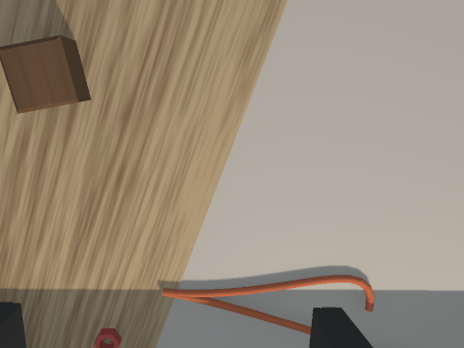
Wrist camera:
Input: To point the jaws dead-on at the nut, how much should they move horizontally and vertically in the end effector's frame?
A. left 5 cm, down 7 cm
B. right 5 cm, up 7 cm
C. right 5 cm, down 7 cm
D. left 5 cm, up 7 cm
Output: A. left 5 cm, down 7 cm
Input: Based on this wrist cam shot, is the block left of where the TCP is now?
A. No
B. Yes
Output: B. Yes
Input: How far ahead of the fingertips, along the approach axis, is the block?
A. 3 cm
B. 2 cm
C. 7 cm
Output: C. 7 cm
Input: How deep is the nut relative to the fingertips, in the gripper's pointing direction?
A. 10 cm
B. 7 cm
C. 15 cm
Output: A. 10 cm
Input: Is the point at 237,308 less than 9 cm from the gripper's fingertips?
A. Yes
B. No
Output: B. No
